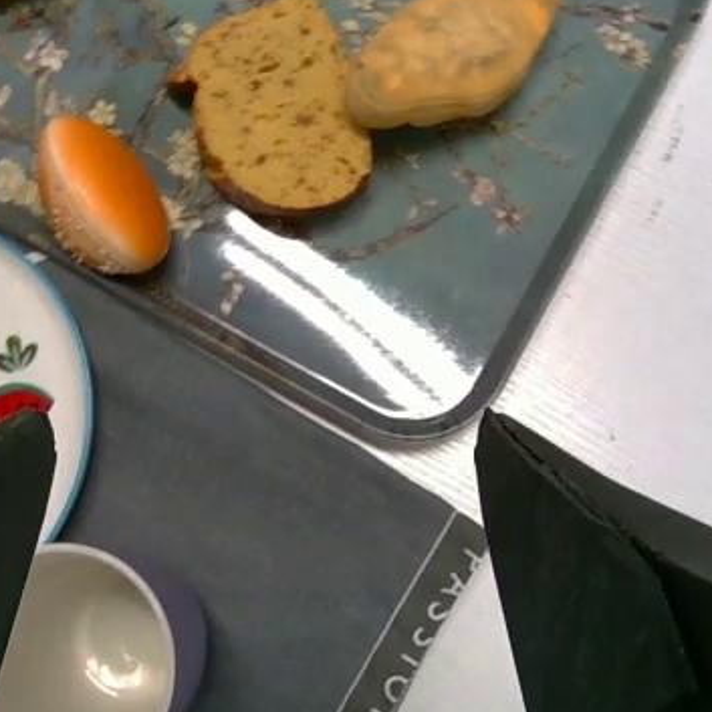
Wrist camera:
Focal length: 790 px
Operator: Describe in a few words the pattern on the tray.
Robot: Blossoming branches with pale flowers
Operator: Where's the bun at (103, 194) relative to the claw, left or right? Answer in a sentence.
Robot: It's left for the bun at (103, 194).
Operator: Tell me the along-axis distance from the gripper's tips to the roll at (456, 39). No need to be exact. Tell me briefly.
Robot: 0.25 metres ahead.
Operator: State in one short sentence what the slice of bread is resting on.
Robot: The slice of bread is on the tray.
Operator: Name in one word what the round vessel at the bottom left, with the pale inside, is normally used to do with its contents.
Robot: Hold
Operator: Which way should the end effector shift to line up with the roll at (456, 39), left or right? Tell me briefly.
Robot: The roll at (456, 39)? right.
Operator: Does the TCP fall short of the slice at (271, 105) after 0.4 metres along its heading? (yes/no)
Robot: No
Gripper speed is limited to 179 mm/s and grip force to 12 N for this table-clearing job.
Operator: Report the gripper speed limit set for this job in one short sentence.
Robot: The gripper speed limit is 179 mm/s.
